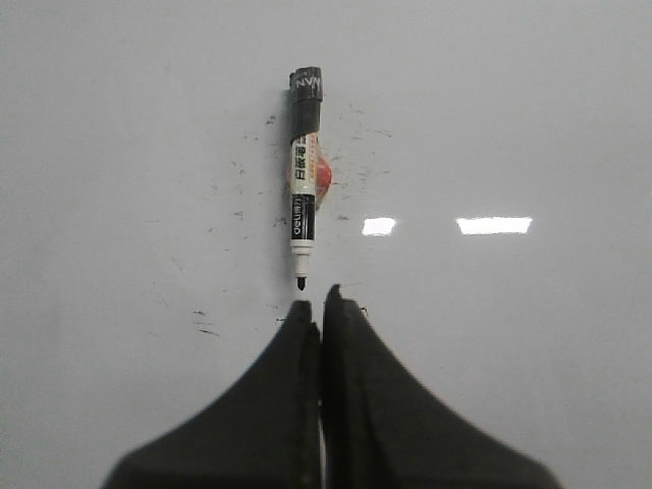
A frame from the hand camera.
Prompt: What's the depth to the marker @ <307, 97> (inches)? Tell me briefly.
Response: From the viewpoint of this photo, the marker @ <307, 97> is 12.0 inches away.

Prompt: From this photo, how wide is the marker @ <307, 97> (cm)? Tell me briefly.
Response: For the marker @ <307, 97>, the width is 1.6 centimetres.

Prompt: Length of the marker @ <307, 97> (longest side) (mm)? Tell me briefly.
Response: The maximum extent of the marker @ <307, 97> is roughly 129 millimetres.

